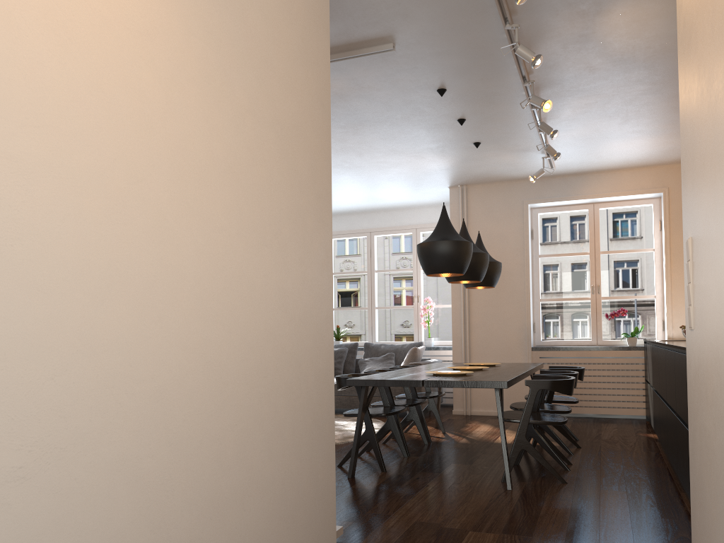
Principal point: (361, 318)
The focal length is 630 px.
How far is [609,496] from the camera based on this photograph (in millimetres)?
3705

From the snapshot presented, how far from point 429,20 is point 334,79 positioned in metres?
1.00

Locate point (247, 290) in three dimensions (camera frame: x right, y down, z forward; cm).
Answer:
(-37, -9, 203)

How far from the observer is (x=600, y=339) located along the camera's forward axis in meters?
7.25

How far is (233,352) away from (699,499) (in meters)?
1.53

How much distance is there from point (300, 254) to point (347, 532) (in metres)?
1.50

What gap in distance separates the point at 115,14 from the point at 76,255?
0.61 meters

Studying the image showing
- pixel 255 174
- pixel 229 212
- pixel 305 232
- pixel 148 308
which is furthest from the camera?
pixel 305 232

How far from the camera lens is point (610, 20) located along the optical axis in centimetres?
364

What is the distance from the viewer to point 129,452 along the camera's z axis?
151cm

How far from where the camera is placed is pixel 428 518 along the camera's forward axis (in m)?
3.31

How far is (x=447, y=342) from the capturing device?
862 cm

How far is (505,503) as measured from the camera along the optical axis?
3.60 metres

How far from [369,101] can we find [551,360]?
12.6 feet

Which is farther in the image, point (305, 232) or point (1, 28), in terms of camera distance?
point (305, 232)

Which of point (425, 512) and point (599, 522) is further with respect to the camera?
point (425, 512)

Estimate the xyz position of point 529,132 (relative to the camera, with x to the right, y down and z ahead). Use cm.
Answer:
(152, -168, 565)

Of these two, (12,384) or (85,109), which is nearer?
(12,384)

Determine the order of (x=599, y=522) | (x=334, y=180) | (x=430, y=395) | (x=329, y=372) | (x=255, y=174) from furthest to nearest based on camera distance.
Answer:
(x=334, y=180)
(x=430, y=395)
(x=599, y=522)
(x=329, y=372)
(x=255, y=174)

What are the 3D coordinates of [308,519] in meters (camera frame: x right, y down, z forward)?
(-0.21, 0.77, 2.41)

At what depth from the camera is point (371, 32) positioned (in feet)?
12.3

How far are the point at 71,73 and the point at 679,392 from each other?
358cm

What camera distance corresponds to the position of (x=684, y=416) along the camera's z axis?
351 cm
